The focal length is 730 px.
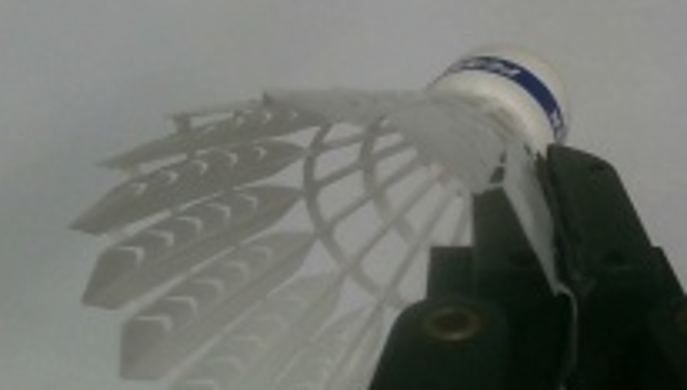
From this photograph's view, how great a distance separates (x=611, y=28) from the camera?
0.308 metres

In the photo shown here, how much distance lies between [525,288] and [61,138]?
0.218 meters

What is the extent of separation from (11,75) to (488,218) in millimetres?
225

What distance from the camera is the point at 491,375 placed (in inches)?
2.56

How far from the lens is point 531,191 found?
0.350ft

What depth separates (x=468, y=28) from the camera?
0.300 meters

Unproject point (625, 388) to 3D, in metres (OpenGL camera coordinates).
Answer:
(0.031, -0.021, -0.076)

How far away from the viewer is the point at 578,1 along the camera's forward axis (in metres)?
0.311

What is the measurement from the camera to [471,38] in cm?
29.8

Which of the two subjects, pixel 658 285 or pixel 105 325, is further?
pixel 105 325

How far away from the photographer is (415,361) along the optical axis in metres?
0.068

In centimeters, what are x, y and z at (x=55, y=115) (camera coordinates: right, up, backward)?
(-9.7, 2.8, -26.7)

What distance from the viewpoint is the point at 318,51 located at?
287 mm

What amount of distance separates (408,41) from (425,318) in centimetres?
23.2

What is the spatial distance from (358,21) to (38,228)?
137 mm
